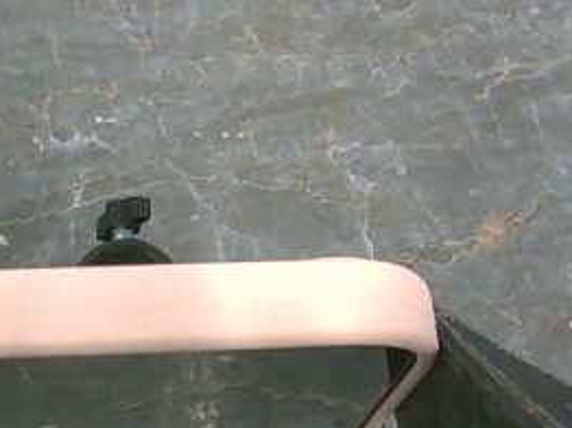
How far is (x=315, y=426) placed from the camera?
0.481ft

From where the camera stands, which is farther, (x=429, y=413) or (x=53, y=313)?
(x=429, y=413)

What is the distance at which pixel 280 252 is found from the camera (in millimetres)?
394

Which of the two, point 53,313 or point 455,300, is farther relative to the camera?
point 455,300

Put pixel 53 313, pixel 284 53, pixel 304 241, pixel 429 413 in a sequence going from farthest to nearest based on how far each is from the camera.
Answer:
pixel 284 53, pixel 304 241, pixel 429 413, pixel 53 313

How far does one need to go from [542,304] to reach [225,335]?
327mm

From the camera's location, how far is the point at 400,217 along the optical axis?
1.350 ft

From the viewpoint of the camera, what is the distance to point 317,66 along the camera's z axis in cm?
43.1

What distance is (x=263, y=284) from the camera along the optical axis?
11.3cm

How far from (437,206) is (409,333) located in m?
0.306

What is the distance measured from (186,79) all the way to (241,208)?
0.071 metres

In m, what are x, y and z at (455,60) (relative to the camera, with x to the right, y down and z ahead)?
(0.085, -0.079, 0.446)

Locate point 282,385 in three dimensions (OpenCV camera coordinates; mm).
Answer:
(-1, 25, 126)

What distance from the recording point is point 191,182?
397mm

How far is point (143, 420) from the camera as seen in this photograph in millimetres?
137

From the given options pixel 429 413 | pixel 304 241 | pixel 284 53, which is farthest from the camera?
pixel 284 53

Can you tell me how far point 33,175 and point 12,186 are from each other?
11mm

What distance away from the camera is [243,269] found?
114 mm

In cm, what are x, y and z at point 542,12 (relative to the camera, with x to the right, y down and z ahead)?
(13.5, -10.7, 46.7)

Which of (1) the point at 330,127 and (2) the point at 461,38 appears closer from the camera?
(1) the point at 330,127

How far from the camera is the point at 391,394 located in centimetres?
13.5

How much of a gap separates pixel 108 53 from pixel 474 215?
0.634 feet

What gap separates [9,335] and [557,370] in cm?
33.9
